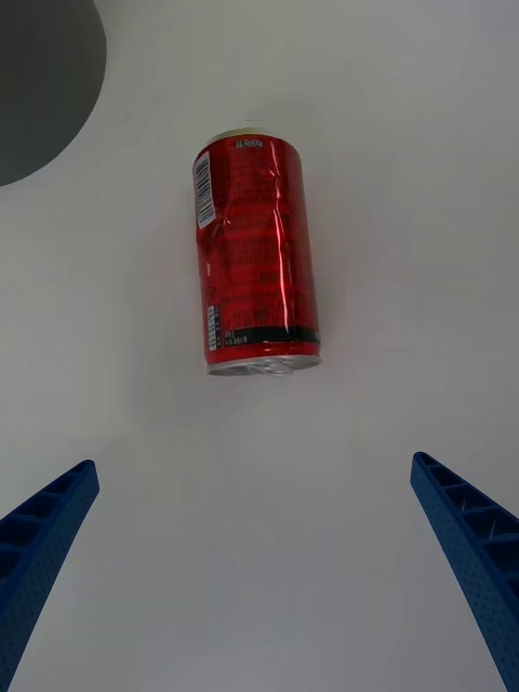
[INFO] the can seen at 256,260 observed depth: 0.177 metres
[INFO] sensor-to-surface at 142,477 distance: 0.223 metres
[INFO] the surface at 107,157 vs the surface at 468,290 nearer: the surface at 468,290
[INFO] measured depth of the surface at 129,111: 0.256 metres
[INFO] the surface at 105,548 distance from viewpoint: 0.222 metres
[INFO] the surface at 69,195 distance to camera: 0.256 metres
[INFO] depth to the surface at 473,140: 0.212 metres
[INFO] Euclidean the can seen at 256,260–the surface at 473,140: 0.133 metres
